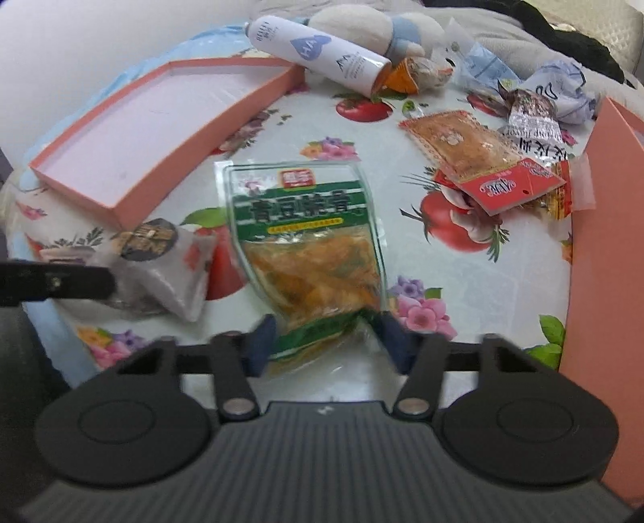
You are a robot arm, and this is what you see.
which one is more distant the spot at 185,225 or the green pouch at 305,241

The spot at 185,225

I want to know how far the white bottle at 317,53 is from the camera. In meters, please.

0.316 meters

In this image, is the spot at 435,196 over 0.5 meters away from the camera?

No

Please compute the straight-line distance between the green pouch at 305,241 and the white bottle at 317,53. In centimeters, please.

29.5 centimeters

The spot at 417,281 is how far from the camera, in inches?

7.4 inches

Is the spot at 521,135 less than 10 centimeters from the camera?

No

